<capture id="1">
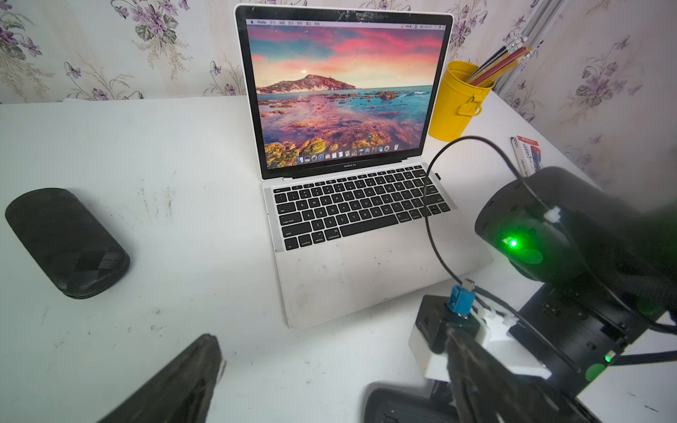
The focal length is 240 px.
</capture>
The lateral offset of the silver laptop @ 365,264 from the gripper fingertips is 4.2 centimeters to the right.
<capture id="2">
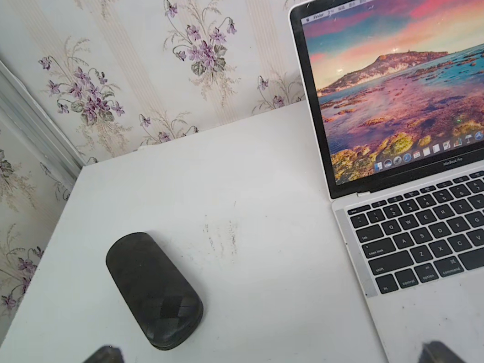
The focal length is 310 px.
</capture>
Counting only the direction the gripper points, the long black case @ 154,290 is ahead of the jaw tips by 17.7 centimeters.
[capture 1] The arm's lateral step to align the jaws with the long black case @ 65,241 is 29.0 centimeters to the left.
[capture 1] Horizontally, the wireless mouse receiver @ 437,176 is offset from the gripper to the right.
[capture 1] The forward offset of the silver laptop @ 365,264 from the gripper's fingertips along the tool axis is 19.2 centimeters.
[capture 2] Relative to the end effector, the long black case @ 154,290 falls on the left.
